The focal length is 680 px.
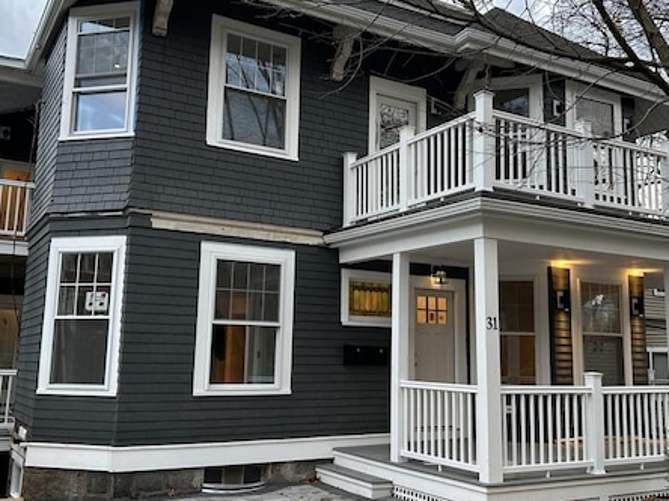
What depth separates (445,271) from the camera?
990 centimetres

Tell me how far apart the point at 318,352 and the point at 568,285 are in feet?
12.8

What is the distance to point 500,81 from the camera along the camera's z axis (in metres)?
10.3

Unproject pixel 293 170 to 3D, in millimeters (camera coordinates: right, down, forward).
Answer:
(-549, -1065, 9109)

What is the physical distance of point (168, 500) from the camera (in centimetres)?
762

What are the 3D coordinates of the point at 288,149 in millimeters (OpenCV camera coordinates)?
(-608, -1345, 9096)

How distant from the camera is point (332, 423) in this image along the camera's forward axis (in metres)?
8.96

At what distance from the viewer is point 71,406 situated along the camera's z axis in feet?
25.7

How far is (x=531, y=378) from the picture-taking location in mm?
9976

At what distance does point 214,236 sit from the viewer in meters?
8.43

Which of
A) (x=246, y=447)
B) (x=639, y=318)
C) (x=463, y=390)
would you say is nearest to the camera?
(x=463, y=390)

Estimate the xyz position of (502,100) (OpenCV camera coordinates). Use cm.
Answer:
(270, -242, 1084)

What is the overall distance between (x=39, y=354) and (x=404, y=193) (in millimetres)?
4698

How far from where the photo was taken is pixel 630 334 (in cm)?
1051

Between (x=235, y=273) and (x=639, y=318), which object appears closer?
(x=235, y=273)

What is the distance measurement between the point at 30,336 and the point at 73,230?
1691mm

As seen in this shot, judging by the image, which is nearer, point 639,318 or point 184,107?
point 184,107

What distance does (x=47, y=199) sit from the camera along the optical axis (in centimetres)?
877

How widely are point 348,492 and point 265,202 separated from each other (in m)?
3.68

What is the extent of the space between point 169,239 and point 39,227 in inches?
86.2

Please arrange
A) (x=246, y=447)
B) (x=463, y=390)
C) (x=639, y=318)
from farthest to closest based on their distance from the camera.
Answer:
1. (x=639, y=318)
2. (x=246, y=447)
3. (x=463, y=390)

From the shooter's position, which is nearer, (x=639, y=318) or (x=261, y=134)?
(x=261, y=134)

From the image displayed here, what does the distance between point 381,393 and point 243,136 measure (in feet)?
12.9
